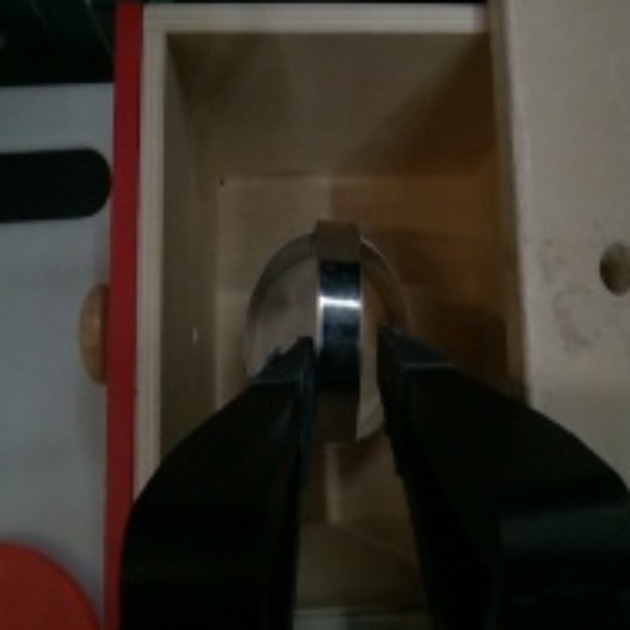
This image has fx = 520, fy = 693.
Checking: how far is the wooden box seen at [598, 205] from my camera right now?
12.0 centimetres
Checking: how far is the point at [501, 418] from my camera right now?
9.1 centimetres
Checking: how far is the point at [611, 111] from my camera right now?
12.4 centimetres
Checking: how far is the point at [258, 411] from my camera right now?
9.9 centimetres
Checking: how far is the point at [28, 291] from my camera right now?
21.1 centimetres
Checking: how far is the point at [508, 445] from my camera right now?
8.4 centimetres
